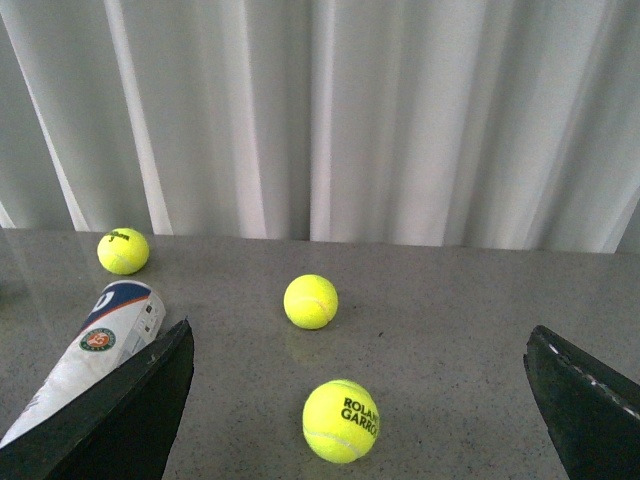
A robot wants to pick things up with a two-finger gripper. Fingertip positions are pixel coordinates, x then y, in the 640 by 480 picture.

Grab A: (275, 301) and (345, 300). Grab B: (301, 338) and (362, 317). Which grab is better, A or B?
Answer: A

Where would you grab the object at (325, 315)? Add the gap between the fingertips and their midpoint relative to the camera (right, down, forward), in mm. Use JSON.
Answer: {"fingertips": [[281, 311], [341, 297]], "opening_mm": 80, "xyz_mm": [-11, 75, 506]}

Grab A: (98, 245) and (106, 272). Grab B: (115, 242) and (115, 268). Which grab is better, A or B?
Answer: B

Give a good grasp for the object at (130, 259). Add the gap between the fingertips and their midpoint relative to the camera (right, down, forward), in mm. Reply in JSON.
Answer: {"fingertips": [[92, 256], [152, 247]], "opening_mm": 84, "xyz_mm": [-298, 11, 599]}

